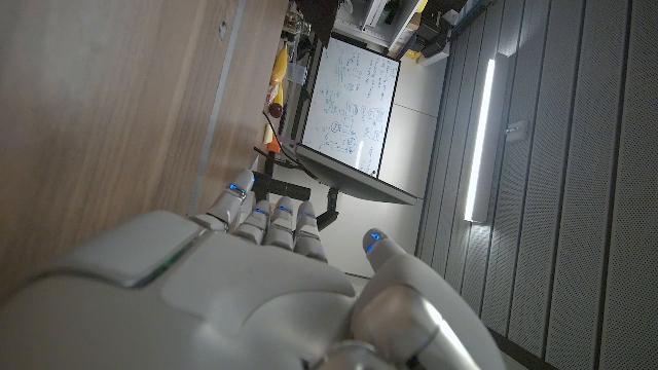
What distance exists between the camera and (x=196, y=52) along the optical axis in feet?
0.66

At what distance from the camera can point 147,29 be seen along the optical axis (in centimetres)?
14.0

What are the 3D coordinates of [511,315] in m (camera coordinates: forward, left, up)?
(1.365, -1.120, -0.690)

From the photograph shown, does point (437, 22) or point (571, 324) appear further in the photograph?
point (437, 22)

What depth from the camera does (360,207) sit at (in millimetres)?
2359

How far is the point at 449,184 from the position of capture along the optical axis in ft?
6.95

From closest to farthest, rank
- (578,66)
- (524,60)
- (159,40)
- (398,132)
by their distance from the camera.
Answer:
(159,40), (578,66), (524,60), (398,132)

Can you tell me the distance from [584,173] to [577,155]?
0.10 metres

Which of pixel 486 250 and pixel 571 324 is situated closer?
pixel 571 324

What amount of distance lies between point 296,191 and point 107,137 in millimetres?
459

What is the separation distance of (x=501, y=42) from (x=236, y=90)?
7.912ft

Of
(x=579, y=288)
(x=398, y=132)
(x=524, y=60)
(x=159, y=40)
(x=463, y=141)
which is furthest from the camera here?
(x=398, y=132)

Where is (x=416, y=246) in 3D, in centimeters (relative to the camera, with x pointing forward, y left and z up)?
(241.1, -97.8, -54.5)

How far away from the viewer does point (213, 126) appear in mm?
271

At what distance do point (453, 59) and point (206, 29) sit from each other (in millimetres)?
2959

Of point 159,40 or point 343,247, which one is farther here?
point 343,247

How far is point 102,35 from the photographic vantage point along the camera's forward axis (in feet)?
0.37

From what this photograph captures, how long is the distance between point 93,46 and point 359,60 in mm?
2350

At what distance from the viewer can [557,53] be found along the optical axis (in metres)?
1.40

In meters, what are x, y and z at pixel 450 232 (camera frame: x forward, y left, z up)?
(1.977, -1.096, -0.339)

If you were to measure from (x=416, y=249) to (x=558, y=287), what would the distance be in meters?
1.26

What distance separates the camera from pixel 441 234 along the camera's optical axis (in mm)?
2087

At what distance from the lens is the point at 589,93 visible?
3.944ft
